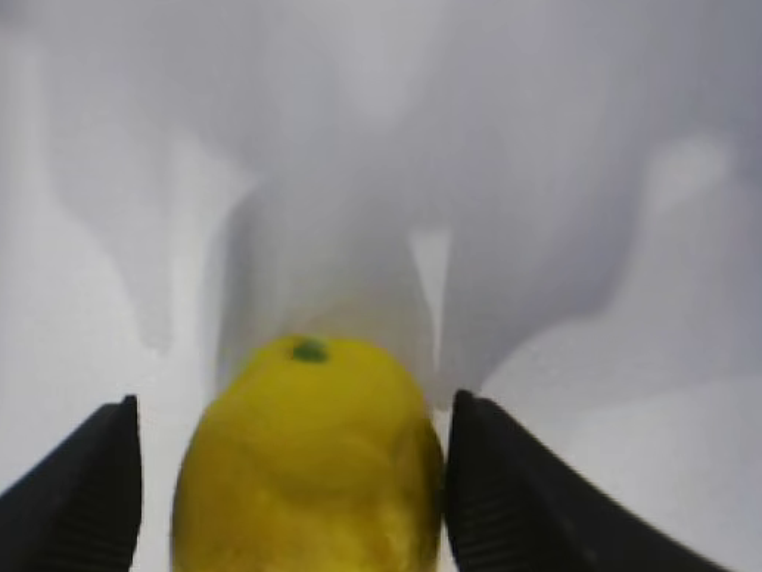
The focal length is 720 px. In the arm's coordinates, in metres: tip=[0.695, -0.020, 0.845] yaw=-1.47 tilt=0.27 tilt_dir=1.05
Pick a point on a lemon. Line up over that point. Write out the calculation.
Lemon: at (308, 518)
Spot straight below the gripper: (289, 449)
Error right in the image ≈ 0.006 m
Error up in the image ≈ 0.001 m
Image right, in the arm's axes = (cos(yaw), sin(yaw)) = (cos(-1.47), sin(-1.47)) = (0.101, -0.995)
Image up, in the arm's axes = (-sin(yaw), cos(yaw)) = (0.995, 0.101)
Move = error right × image right + error up × image up = 0.006 × (0.101, -0.995) + 0.001 × (0.995, 0.101) = (0.002, -0.006) m
Target = tip + move = (0.695, -0.020) + (0.002, -0.006) = (0.697, -0.026) m
Distance to move = √(0.002² + (-0.006)²) = 0.006 m
Lined up before moving (within 0.02 m)? 0.006 < 0.02, so yes
